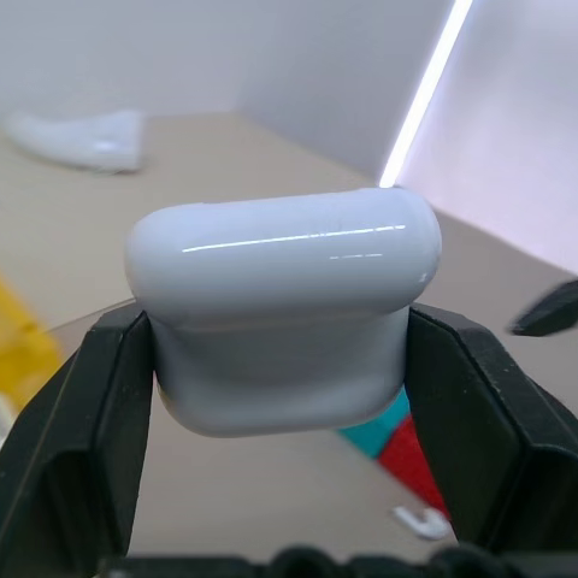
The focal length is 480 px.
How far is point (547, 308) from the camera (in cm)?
23.2
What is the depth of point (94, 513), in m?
0.07
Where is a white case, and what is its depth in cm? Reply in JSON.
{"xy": [283, 307], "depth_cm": 7.7}
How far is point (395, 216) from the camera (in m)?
0.08
